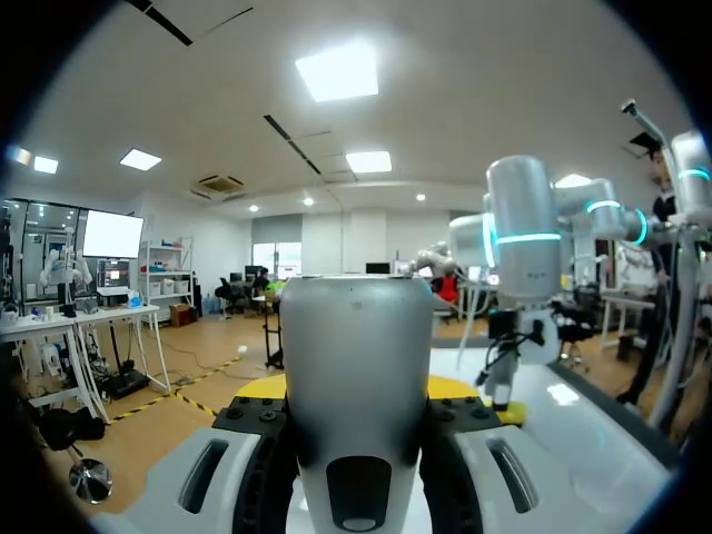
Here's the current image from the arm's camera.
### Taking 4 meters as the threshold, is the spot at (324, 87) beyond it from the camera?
No

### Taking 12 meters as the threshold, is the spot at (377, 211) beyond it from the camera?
No

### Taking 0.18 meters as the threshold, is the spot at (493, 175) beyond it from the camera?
Yes

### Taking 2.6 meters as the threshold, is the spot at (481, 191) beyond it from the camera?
Yes

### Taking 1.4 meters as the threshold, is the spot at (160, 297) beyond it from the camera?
Yes

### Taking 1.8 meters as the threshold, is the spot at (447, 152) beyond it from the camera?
Yes

